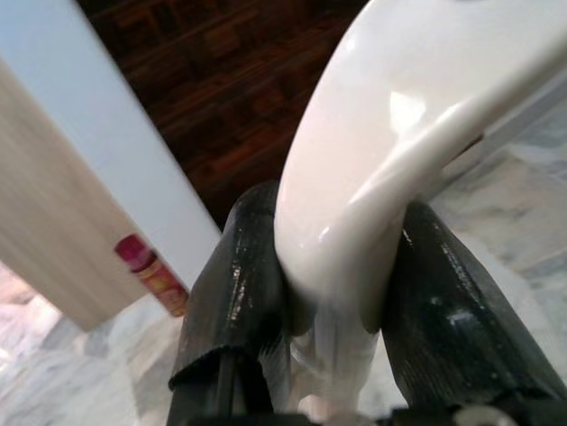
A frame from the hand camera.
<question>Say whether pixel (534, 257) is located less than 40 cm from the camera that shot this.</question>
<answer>No</answer>
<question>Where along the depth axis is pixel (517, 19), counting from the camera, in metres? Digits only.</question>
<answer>0.061</answer>
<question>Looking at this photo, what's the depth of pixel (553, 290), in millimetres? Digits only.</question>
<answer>810</answer>
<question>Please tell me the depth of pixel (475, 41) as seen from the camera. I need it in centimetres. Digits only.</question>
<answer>6.5</answer>
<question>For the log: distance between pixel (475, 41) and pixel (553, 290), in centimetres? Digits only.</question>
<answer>95.8</answer>
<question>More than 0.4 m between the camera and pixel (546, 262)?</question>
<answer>Yes</answer>
